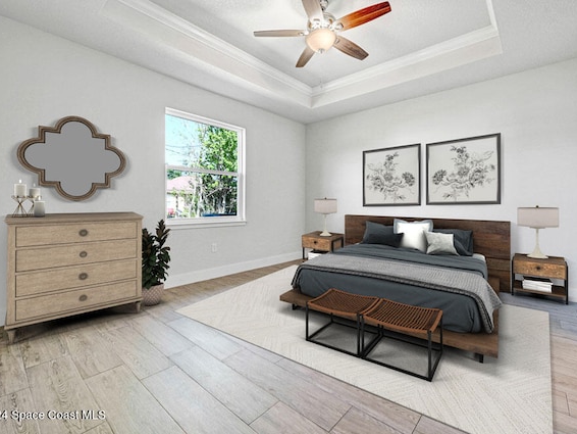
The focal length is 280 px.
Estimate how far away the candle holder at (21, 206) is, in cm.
258.4
